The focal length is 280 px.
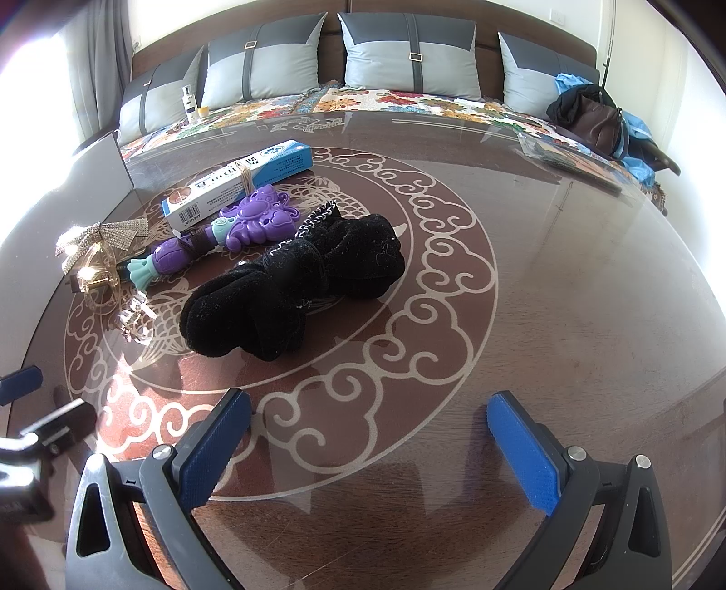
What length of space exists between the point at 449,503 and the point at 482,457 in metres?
0.024

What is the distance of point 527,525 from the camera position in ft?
0.254

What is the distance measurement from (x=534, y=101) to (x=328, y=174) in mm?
1169

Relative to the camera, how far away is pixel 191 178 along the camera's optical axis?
25.5 cm

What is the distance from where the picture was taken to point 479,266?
163 millimetres

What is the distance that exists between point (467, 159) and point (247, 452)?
1.058 ft

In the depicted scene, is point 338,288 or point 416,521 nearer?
point 416,521

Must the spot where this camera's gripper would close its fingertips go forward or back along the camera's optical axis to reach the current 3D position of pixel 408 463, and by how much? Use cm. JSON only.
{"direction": "back", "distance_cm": 3.0}

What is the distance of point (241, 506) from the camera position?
85 mm

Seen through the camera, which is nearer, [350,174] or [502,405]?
[502,405]

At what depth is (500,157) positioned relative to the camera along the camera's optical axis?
280 mm

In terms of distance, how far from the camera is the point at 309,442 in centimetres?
10.4

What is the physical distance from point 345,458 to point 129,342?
0.148 meters

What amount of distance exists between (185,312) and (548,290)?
0.200m

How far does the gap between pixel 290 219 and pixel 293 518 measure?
16.0 centimetres

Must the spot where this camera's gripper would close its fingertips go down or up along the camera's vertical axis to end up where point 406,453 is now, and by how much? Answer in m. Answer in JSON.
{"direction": "down", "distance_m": 0.021}

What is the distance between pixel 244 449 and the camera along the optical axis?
3.93 inches

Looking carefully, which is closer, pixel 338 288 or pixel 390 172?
pixel 338 288

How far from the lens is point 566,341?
13.0 centimetres

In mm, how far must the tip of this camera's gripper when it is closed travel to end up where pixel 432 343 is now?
37

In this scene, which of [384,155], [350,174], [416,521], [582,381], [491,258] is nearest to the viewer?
[416,521]

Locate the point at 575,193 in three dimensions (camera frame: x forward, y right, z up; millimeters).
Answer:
(243, 249, 141)

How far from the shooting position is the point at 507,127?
61.6cm

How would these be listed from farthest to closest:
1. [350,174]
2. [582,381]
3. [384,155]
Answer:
[384,155], [350,174], [582,381]

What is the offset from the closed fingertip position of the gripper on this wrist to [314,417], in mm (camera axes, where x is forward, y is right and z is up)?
(-19, -23, -8)

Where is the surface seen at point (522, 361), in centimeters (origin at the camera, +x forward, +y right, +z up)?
(12.5, 7.8, -2.5)

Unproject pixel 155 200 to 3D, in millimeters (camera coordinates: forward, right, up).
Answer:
(233, -243, 127)
